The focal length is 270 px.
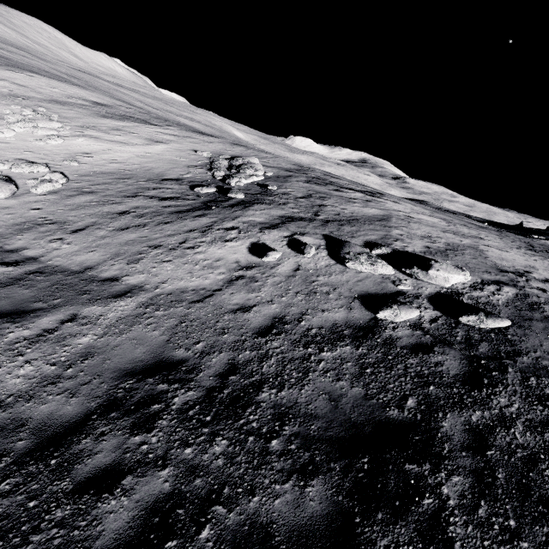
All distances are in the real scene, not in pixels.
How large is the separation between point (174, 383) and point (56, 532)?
7.52 feet

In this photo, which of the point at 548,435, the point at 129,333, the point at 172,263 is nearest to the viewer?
the point at 548,435

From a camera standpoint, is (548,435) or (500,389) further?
(500,389)

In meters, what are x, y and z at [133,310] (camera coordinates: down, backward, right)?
(0.92, -7.11, -3.66)

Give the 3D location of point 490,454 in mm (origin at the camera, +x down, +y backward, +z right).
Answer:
(2701, -4125, 3242)

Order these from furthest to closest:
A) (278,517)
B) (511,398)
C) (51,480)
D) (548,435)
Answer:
(511,398)
(548,435)
(51,480)
(278,517)

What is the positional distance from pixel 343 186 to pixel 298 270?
1375 centimetres

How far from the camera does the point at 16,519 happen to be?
346 centimetres

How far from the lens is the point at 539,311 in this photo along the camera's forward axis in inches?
297

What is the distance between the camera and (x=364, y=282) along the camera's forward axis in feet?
26.5

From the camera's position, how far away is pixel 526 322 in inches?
277

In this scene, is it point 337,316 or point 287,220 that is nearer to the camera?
point 337,316

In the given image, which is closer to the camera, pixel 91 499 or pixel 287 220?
pixel 91 499

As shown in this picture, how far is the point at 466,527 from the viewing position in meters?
3.39

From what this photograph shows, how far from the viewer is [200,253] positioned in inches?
363

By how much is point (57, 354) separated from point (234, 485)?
4639 millimetres

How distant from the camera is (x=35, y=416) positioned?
4.64 meters

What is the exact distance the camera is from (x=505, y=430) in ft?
14.0

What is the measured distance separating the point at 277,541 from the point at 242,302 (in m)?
4.87

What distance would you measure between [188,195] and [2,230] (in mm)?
7225

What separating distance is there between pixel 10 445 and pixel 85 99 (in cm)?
3337

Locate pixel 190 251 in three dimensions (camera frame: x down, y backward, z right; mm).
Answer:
(-771, -9312, -2867)

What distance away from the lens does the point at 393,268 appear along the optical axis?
873 cm
